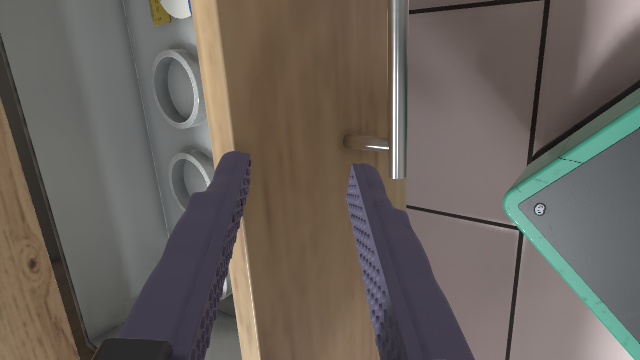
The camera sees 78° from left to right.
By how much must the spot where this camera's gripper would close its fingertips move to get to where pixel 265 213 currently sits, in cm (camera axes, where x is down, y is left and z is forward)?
(2.0, 2.1, 4.9)

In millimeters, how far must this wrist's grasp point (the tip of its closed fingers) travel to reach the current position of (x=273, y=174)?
52

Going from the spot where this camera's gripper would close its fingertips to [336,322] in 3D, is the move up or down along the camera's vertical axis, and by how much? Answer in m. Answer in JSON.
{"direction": "down", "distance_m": 0.108}

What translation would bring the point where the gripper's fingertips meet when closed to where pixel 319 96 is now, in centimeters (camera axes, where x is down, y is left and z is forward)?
(-4.9, -0.8, 7.2)

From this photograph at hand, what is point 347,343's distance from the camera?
31.5cm

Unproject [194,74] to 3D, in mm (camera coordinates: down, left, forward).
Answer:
(-115, 137, 435)

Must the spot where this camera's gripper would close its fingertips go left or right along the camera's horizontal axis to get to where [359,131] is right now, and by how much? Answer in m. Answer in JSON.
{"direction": "right", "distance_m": 0.037}

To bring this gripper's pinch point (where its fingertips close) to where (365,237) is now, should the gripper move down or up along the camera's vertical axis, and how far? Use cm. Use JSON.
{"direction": "down", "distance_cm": 2.0}

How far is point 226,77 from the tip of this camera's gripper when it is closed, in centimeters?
5.9

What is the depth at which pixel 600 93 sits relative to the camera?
19.21 inches

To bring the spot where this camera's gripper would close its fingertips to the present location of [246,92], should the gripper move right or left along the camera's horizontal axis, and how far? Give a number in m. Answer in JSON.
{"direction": "left", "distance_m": 0.027}

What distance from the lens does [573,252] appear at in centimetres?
33.3

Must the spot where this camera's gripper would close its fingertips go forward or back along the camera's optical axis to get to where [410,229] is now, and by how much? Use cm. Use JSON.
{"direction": "back", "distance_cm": 4.5}

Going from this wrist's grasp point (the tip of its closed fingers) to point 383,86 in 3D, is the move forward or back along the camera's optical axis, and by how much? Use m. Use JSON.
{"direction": "forward", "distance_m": 0.134}

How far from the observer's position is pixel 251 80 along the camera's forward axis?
0.20 meters

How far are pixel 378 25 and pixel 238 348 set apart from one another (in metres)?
0.41

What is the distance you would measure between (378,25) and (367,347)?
0.863ft

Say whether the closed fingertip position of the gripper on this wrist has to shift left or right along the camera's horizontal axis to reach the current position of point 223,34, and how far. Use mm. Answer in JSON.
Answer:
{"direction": "left", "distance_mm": 35}

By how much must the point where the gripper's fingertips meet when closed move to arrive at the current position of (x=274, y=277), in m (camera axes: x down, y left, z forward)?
(0.058, 0.018, 0.063)

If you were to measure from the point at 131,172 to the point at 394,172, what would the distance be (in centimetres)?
42.3
